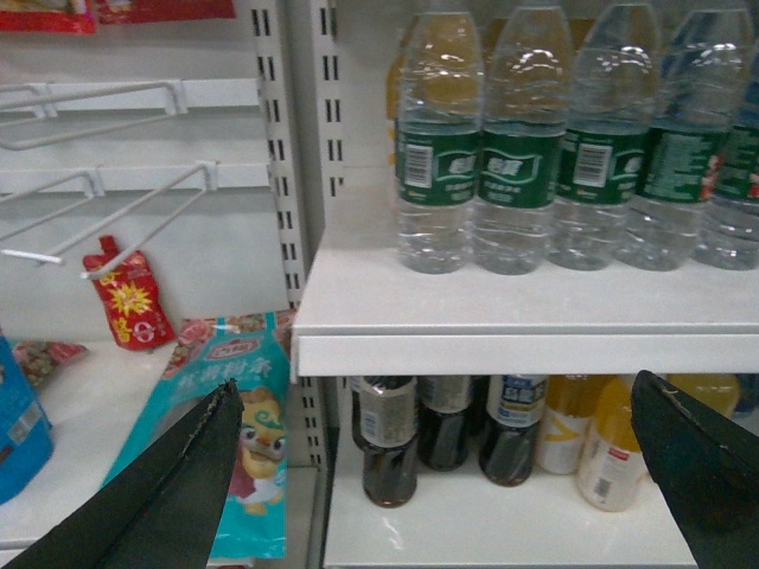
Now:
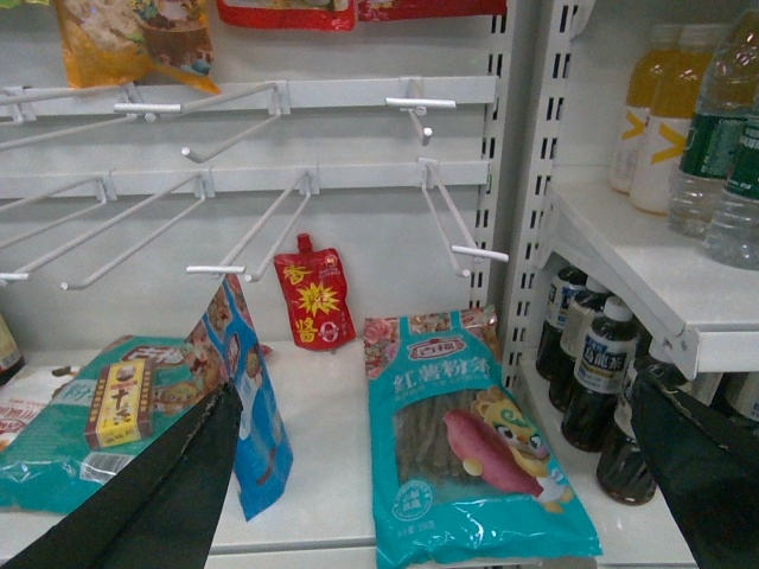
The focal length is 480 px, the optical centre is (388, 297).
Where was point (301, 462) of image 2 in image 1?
[58, 461]
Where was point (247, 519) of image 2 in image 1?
out of view
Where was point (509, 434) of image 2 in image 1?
[251, 435]
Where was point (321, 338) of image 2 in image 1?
[136, 338]
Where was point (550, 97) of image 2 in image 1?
[327, 99]
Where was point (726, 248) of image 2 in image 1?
[405, 251]
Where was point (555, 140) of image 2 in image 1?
[340, 142]
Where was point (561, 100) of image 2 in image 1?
[338, 102]
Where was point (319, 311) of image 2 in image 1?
[131, 311]
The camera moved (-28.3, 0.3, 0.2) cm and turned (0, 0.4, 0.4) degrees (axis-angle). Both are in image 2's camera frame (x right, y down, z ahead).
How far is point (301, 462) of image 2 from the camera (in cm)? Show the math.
In image 1: (58, 461)
Lens distortion: small
Without the rotation = (58, 461) rotated by (0, -0.4, -0.4) degrees = (54, 464)
Parallax in x = 54 − 301 = -247 px
Pixels from centre = 54 − 388 = -334 px
Depth = (focal length × move right − pixels from centre × move ahead) ÷ parallax = (480 × (-28.3) − (-334) × 0.2) ÷ (-247) = (-13584 − (-66.8)) ÷ (-247) = -13517.2 ÷ (-247) = 54.7 cm
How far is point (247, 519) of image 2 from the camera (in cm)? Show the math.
In image 1: out of view, so can't triangulate
Depth by eye ≈ 47.2 cm
